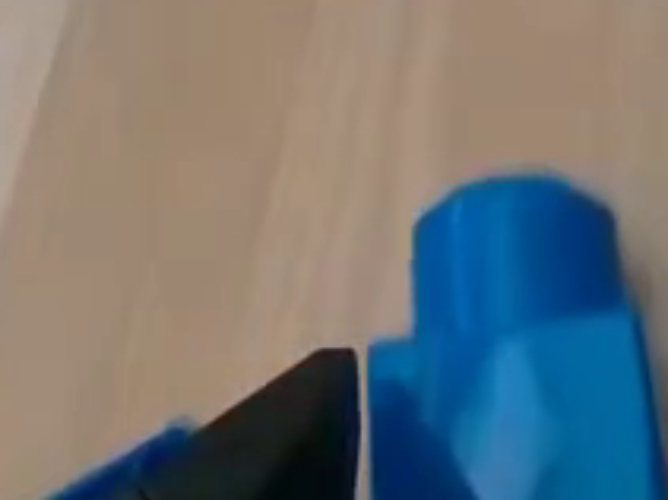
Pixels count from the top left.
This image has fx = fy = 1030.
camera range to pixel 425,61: 6.4 in.
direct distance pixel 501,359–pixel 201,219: 2.7 in.
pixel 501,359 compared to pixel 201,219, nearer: Pixel 501,359.
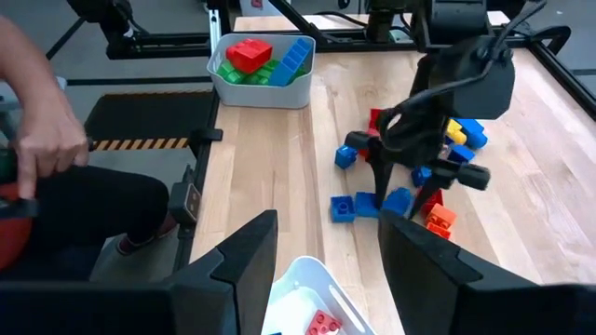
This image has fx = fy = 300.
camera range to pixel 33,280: 24.9 in.
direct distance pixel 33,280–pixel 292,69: 27.4 in.
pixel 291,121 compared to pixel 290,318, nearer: Pixel 290,318.
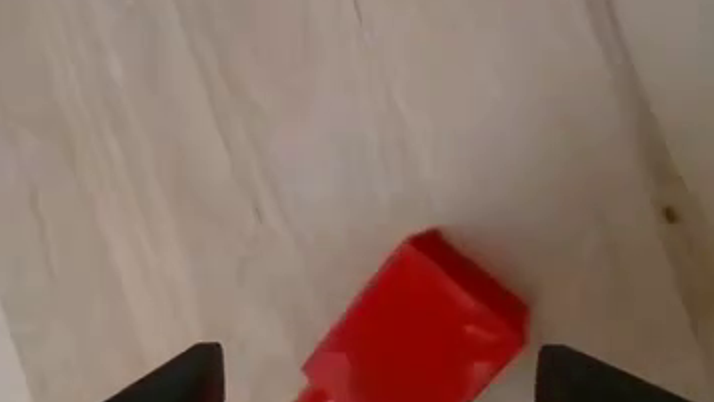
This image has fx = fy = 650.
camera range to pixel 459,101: 6.2 in.
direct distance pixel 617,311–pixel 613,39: 2.4 in.
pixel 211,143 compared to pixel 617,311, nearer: Pixel 617,311.
